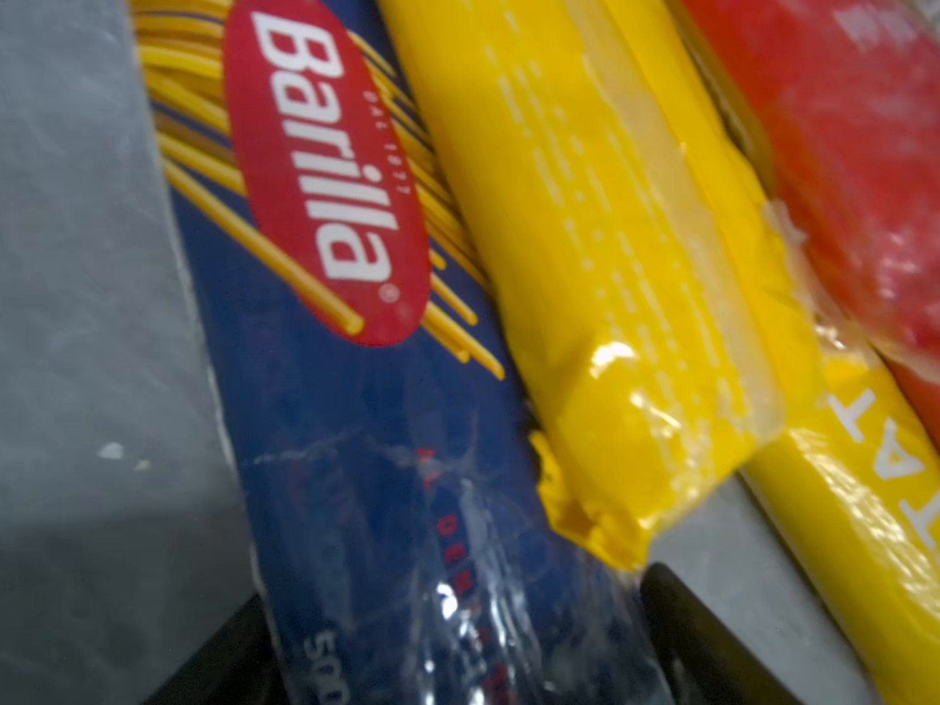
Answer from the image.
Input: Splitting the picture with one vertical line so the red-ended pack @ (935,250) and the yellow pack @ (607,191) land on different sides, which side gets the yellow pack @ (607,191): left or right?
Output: Left.
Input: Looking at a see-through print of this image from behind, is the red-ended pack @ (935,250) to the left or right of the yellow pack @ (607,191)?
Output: Left.
